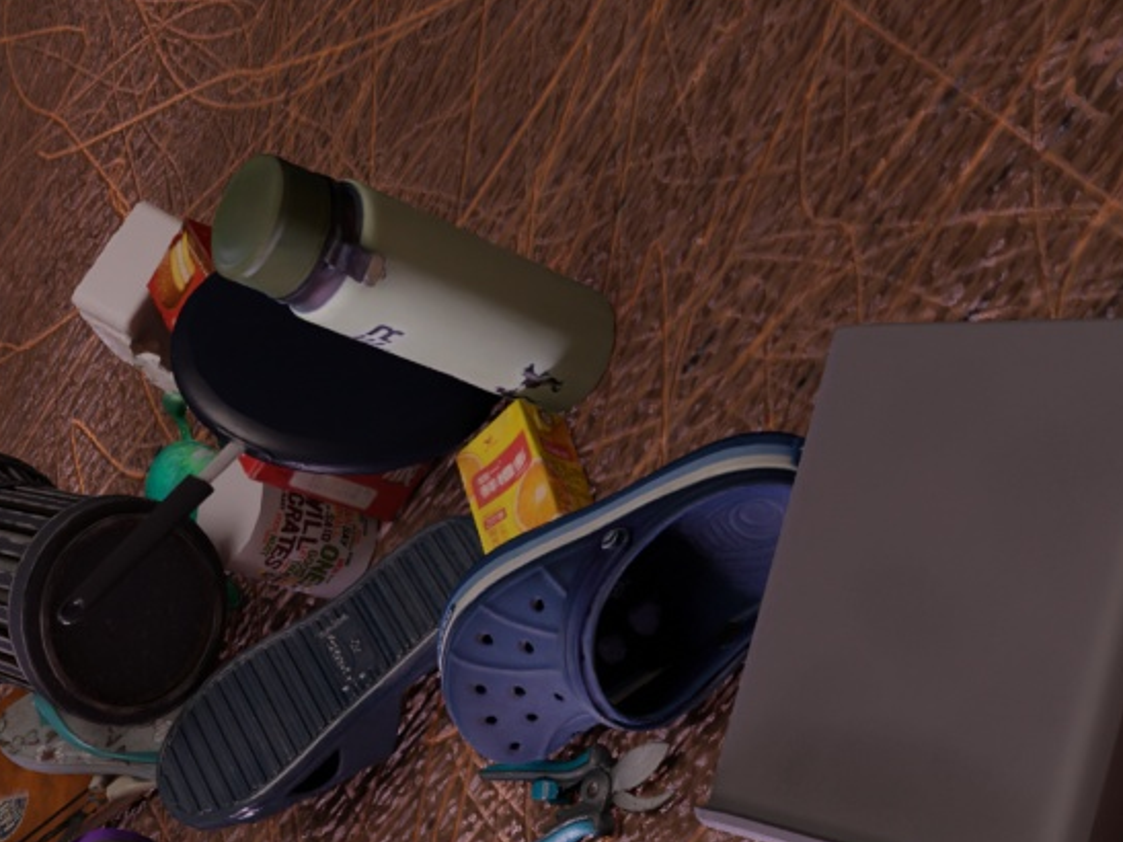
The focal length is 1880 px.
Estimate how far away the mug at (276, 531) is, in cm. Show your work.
Edge pixels: (199, 507), (367, 569)
Actual size ≈ 11.5 cm
Size in the image = sqrt((367 - 199)^2 + (569 - 507)^2) = 179 px
Depth = focal length * actual size / size in the image = 1880 * 11.5 / 179 = 120.8 cm
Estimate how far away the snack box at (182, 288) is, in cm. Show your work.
Edge pixels: (153, 269), (391, 524)
Actual size ≈ 22.6 cm
Size in the image = sqrt((391 - 153)^2 + (524 - 269)^2) = 349 px
Depth = focal length * actual size / size in the image = 1880 * 22.6 / 349 = 121.7 cm
